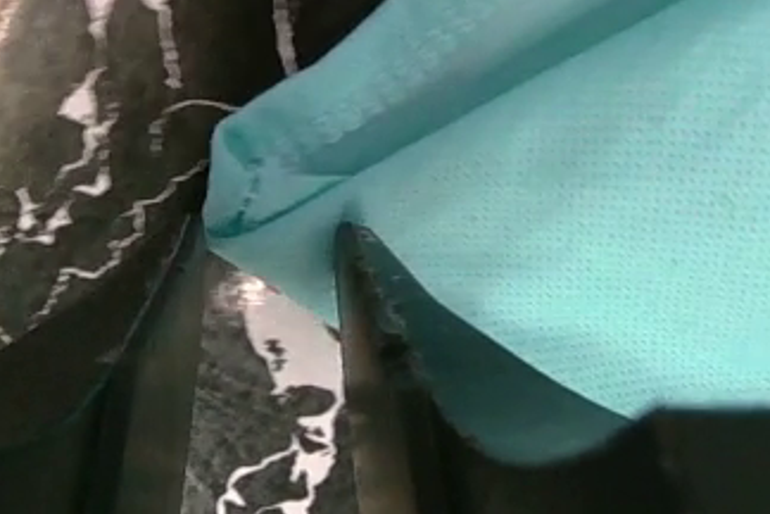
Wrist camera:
Projected onto the approach axis, the distance from the fingertips to the cloth @ (695, 134) comes to 0.010 meters.
To line up with the cloth @ (695, 134), the gripper must shift right.
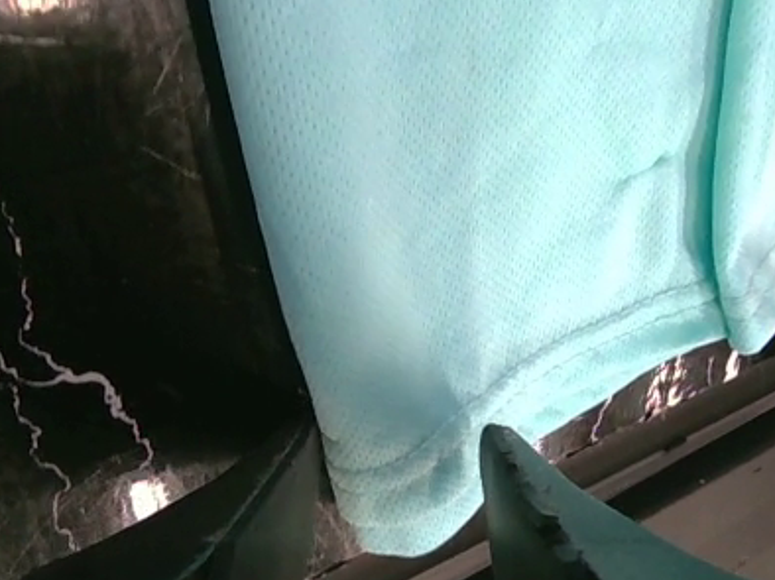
Projected onto the approach axis, the distance from the fingertips to the cloth @ (563, 111) comes to 0.045 meters.
To line up with the cloth @ (563, 111), the gripper must shift right.
